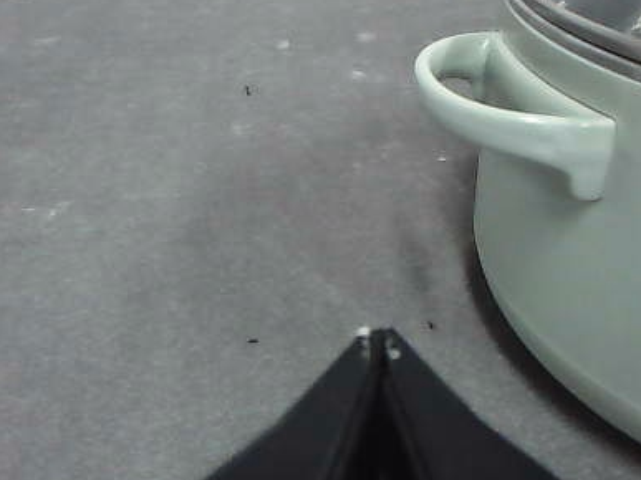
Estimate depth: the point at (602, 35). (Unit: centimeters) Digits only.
18.8
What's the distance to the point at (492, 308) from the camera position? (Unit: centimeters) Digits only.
31.7
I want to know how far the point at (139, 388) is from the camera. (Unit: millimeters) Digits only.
297
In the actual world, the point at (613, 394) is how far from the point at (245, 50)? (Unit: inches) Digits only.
16.6
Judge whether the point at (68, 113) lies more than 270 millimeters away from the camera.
Yep
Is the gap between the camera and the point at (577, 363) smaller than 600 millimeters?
Yep
